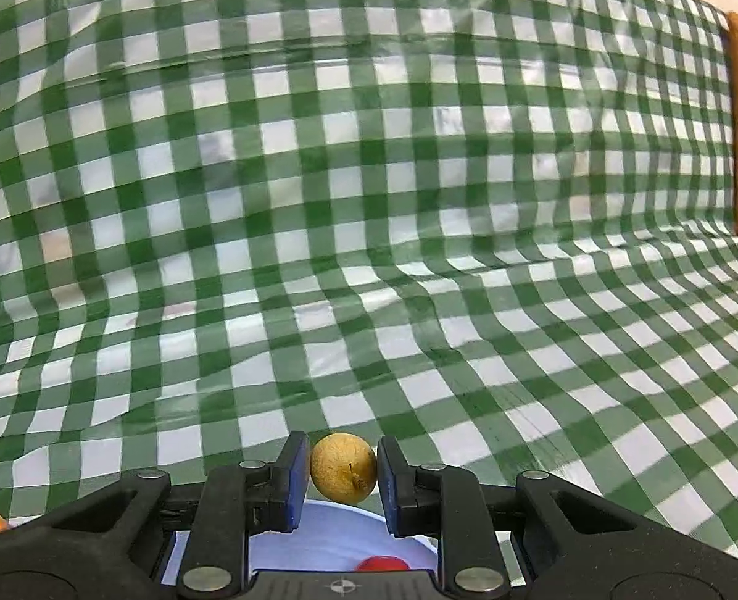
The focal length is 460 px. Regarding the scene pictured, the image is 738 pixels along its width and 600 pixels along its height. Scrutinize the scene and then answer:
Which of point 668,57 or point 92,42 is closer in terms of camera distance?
point 92,42

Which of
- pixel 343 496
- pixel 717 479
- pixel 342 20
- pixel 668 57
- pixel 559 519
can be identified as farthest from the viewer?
pixel 668 57

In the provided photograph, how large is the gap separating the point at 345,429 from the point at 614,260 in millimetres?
382

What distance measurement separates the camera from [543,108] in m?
0.49

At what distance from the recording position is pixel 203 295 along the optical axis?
1.450 feet

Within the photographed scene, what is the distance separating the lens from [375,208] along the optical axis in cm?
47.8

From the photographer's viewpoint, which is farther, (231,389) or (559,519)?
(231,389)

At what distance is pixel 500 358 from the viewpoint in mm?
365

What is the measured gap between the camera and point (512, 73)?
0.47m

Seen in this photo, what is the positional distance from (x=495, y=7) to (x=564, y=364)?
0.40 meters

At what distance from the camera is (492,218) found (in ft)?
1.68

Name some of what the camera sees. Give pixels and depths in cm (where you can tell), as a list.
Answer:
- red fruit (382, 564)
- green-and-white checked cloth (348, 232): 48.0 cm
- blue plate (337, 525): 22.5 cm
- small yellow-brown round fruit (344, 475): 12.5 cm

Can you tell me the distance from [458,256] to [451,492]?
1.446 ft

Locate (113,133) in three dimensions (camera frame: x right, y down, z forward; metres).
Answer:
(-0.240, -0.164, 0.372)

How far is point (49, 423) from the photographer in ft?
0.98

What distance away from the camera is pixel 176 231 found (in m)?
0.42

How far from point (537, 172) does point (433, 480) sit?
0.49 m

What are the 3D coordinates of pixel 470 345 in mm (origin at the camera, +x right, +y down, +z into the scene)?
(85, 37, 380)
